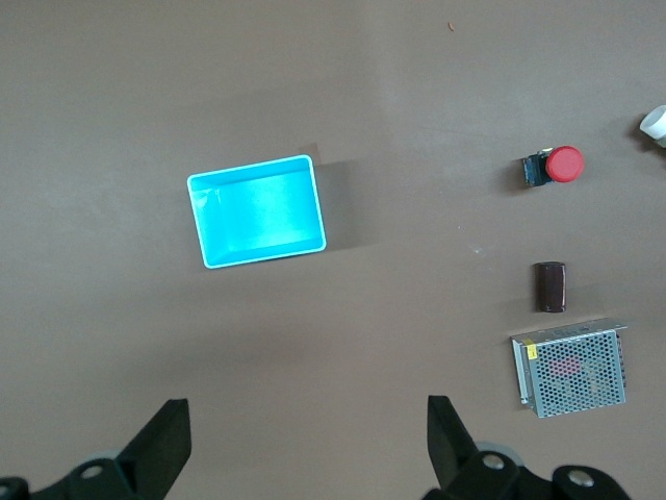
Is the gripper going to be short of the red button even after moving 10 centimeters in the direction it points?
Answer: Yes
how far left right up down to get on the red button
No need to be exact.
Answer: Right by 26 centimeters; up by 14 centimeters
